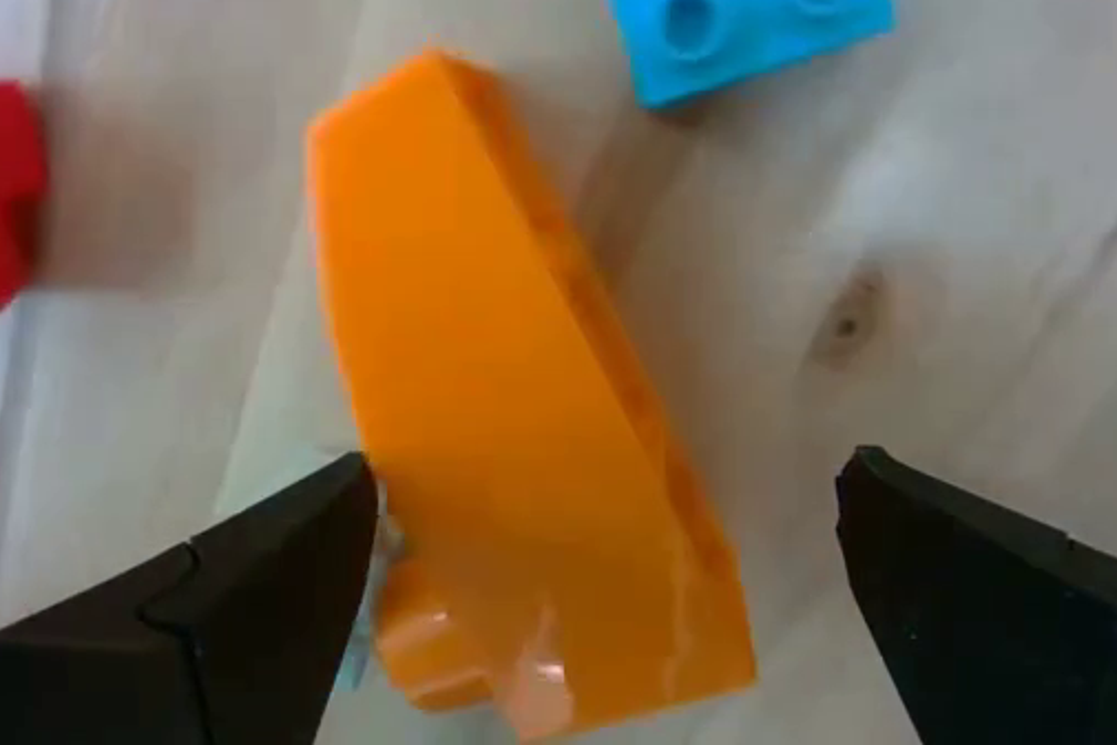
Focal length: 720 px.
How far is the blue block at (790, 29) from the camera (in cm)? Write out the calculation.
True span ~ 3.2 cm
Edges: (620, 29), (890, 29)
Span in pixels = 890 - 620 = 270 px
Distance from the camera = focal length * true span / span in pixels = 720 * 3.2 / 270 = 8.5 cm
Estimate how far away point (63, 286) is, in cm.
13.4
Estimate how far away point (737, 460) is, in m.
0.123
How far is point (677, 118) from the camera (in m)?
0.110
